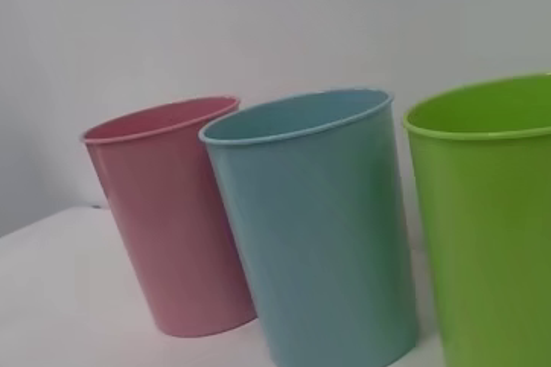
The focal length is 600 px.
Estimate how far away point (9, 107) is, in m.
1.172
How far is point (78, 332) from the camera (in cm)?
69.6
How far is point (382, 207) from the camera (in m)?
0.483
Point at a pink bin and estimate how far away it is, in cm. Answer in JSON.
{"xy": [163, 194], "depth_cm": 57.0}
